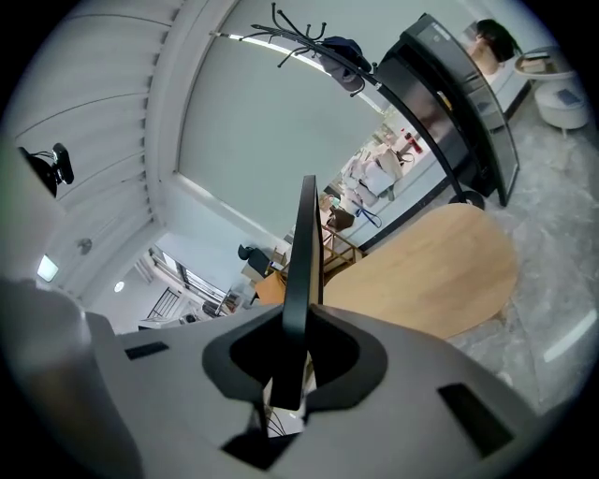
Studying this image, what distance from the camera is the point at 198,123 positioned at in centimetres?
106.8

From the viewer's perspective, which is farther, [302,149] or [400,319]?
[302,149]

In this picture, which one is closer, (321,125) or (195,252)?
(321,125)

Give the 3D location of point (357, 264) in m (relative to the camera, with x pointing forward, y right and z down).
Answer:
(0.799, 0.331, 0.160)

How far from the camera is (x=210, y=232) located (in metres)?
1.790

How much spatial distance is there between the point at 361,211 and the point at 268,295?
1073 millimetres

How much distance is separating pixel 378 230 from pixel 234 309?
2668mm

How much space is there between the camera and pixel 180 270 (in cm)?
358.3

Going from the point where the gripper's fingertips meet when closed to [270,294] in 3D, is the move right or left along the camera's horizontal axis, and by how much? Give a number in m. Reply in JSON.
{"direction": "left", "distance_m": 0.245}

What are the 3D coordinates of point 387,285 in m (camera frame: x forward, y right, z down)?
(0.537, 0.368, 0.208)

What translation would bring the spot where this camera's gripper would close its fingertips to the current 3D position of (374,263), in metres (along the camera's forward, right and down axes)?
(0.572, 0.388, 0.082)

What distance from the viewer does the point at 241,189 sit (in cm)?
152.2

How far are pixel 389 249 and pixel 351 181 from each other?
654mm

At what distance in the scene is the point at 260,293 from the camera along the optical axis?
1.180 meters

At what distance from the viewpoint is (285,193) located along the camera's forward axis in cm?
145.1

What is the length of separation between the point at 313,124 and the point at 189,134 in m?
1.407

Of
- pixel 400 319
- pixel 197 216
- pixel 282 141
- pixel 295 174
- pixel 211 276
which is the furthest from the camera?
pixel 211 276

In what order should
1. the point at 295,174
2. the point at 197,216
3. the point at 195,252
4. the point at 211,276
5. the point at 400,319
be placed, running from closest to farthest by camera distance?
the point at 400,319
the point at 295,174
the point at 197,216
the point at 195,252
the point at 211,276

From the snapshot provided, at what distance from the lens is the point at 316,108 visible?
894 mm

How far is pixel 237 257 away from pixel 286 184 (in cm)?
131.0

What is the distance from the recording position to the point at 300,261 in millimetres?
110

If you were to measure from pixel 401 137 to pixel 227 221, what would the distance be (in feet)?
6.875

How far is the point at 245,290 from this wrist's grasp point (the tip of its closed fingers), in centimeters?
279.6

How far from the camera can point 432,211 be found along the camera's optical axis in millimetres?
498

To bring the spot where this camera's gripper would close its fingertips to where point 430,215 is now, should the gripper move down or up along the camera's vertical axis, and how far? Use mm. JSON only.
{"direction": "up", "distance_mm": 151}

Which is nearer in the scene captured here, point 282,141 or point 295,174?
point 282,141

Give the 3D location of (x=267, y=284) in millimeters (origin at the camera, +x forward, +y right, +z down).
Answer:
(1109, -277, 389)
